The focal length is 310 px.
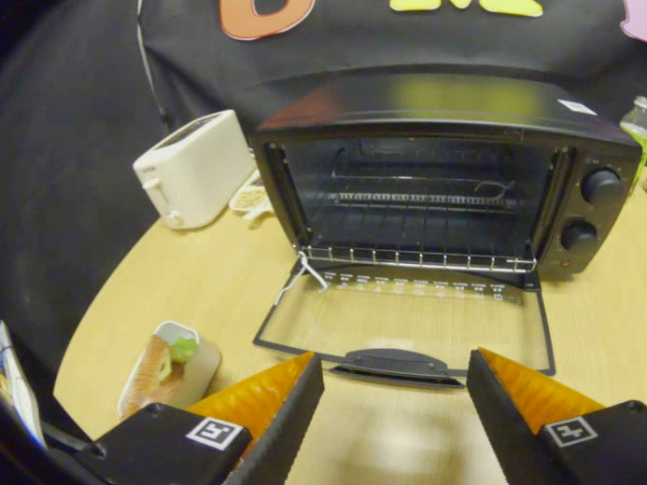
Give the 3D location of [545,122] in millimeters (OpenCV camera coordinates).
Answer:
(156, -106, 165)

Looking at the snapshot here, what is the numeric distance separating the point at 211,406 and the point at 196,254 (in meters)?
0.394

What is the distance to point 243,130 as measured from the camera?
0.780 metres

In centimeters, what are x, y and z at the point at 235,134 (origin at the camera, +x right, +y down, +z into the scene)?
(-17.2, -22.3, 52.0)

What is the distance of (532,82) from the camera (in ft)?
0.886

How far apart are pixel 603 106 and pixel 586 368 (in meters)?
0.699

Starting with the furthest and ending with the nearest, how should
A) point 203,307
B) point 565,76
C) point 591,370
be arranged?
point 565,76 > point 203,307 > point 591,370

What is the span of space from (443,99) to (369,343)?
0.265 meters

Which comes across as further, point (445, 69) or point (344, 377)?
point (445, 69)

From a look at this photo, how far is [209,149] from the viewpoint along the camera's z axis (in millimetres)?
458

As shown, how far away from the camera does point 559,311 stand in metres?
0.228

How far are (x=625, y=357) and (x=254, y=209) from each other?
0.529m

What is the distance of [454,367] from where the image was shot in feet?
0.734

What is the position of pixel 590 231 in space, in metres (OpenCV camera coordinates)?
(0.225, -0.013, 0.189)

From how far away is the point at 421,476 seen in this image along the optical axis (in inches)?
6.07

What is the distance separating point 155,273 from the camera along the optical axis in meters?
0.443

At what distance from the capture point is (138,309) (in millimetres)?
385

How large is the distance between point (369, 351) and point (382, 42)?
0.688 metres

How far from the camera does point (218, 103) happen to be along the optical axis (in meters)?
0.743

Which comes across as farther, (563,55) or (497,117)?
(563,55)

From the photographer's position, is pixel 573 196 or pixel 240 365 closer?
pixel 573 196

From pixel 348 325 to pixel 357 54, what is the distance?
0.647m

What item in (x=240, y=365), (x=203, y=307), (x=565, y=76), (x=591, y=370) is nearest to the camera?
(x=591, y=370)
